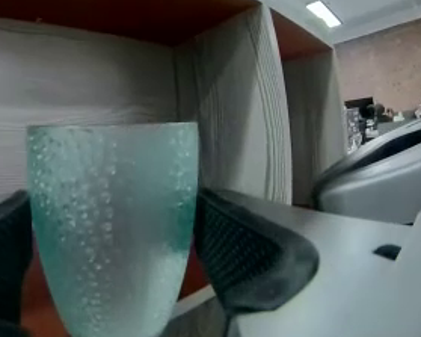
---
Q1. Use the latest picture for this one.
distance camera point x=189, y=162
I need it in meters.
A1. 0.082 metres

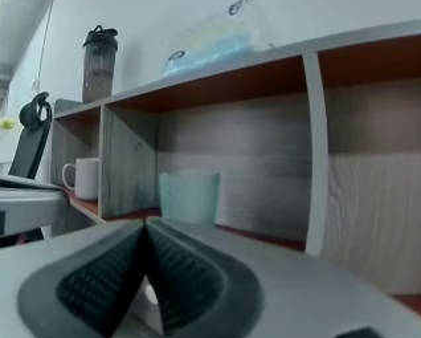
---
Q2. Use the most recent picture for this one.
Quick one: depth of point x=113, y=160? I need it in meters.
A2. 0.322 metres

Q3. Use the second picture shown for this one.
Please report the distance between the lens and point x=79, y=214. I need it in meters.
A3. 0.561 metres

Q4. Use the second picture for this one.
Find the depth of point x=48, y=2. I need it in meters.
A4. 0.970 metres

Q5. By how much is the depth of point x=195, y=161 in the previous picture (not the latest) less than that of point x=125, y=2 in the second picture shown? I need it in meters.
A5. 0.343 metres

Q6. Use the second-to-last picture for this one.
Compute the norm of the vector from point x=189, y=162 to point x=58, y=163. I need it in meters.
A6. 0.043 metres

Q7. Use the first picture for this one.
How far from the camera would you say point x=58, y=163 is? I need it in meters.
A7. 0.057 metres

